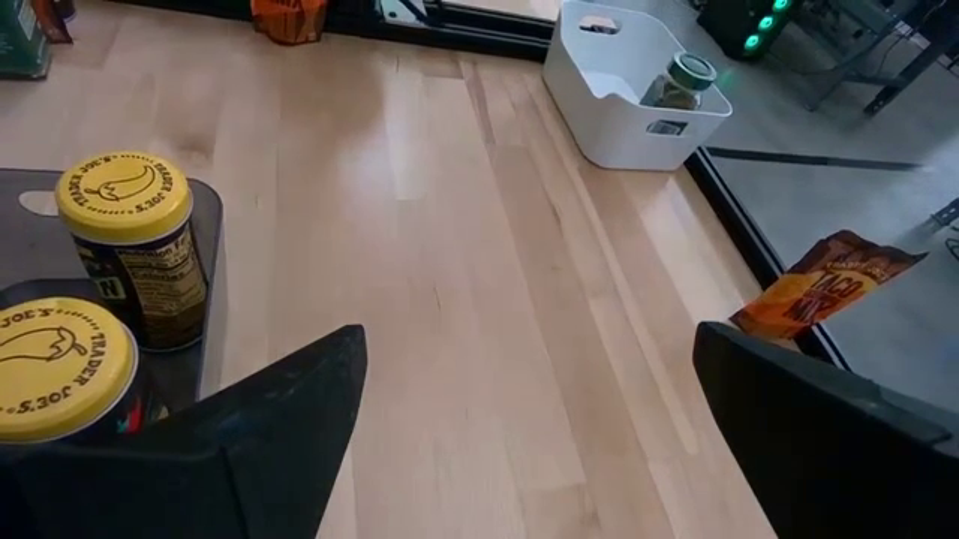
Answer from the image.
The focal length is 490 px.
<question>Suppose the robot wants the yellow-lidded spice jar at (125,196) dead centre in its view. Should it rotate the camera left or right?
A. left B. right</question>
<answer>A.</answer>
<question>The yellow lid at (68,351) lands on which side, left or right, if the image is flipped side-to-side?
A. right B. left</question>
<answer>A.</answer>
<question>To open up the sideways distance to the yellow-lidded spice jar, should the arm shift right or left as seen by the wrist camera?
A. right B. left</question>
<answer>A.</answer>
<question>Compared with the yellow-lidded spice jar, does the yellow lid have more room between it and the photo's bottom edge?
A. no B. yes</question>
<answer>A.</answer>
